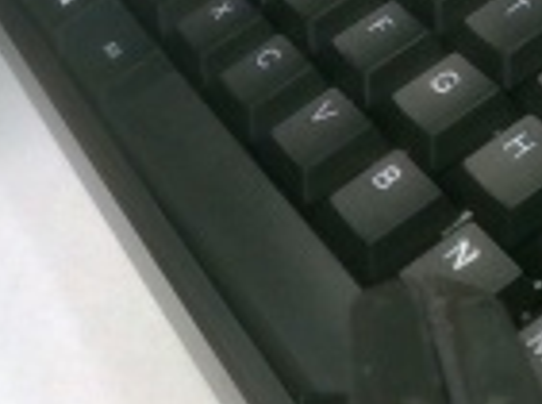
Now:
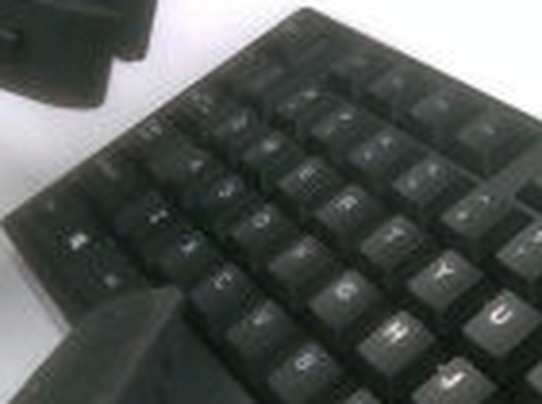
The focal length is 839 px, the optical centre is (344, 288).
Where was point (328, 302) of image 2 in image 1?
[419, 95]
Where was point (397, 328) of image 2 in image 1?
[523, 140]
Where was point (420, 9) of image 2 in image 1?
out of view
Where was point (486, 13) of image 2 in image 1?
out of view
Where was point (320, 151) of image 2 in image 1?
out of view
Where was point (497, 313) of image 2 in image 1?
out of view
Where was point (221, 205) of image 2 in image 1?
out of view
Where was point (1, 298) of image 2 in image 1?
out of view
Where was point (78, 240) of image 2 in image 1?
out of view
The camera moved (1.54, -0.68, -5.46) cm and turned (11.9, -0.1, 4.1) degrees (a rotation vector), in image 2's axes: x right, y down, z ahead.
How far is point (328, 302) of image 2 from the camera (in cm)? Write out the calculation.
Same point in image 1: (419, 95)
Lens distortion: small
Corrected for the turn = (419, 95) rotated by (-11.9, 0.1, -4.1) degrees = (411, 268)
Disparity in x = 411 - 328 = 83 px
Pixels from centre = 411 - 344 = 67 px
Depth = (focal length * move right - pixels from centre * move ahead) / disparity = (839 * 1.54 - 67 * (-5.46)) / 83 = (1292.06 - (-365.82)) / 83 = 1657.88 / 83 = 20.0 cm
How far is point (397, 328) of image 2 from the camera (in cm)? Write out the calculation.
Same point in image 1: (523, 140)
Lens distortion: small
Corrected for the turn = (523, 140) rotated by (-11.9, 0.1, -4.1) degrees = (517, 303)
Disparity in x = 517 - 397 = 120 px
Pixels from centre = 517 - 344 = 173 px
Depth = (focal length * move right - pixels from centre * move ahead) / disparity = (839 * 1.54 - 173 * (-5.46)) / 120 = (1292.06 - (-944.58)) / 120 = 2236.64 / 120 = 18.6 cm
